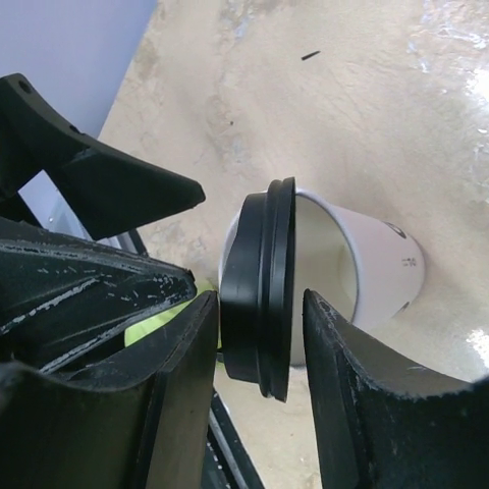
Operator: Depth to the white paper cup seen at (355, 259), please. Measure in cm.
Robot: It's about 16.6 cm away.
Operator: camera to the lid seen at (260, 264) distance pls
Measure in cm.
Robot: I'd say 13.0 cm.
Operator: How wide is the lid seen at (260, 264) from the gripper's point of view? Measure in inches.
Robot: I'd estimate 1.0 in.
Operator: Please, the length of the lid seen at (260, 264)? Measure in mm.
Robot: Looks like 67 mm.
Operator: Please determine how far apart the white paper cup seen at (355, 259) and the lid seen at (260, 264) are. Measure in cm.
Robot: Best guess: 5.3 cm.
